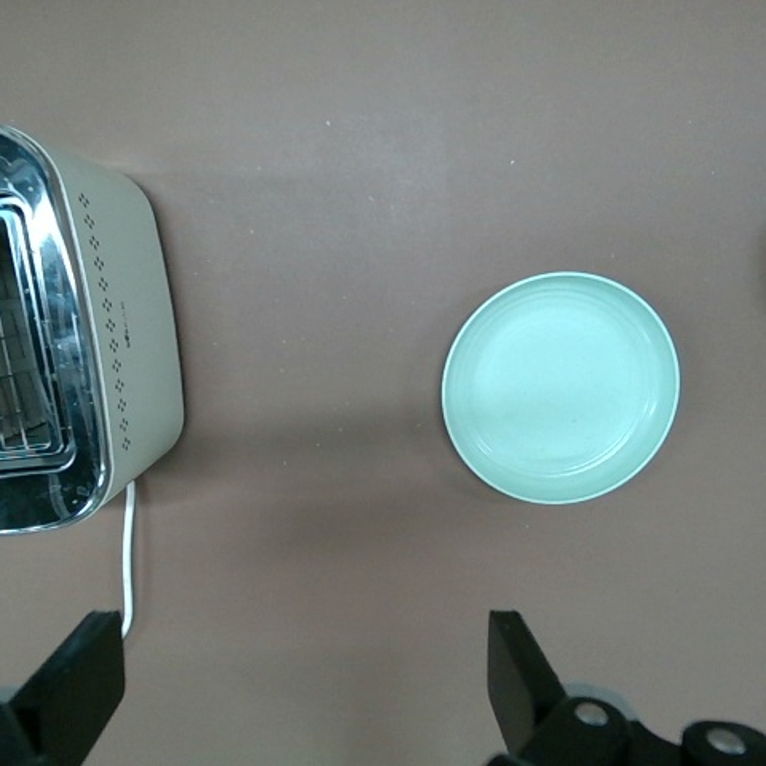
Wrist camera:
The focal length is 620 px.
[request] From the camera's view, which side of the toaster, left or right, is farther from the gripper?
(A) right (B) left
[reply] B
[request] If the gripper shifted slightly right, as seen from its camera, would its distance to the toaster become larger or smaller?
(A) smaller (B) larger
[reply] B
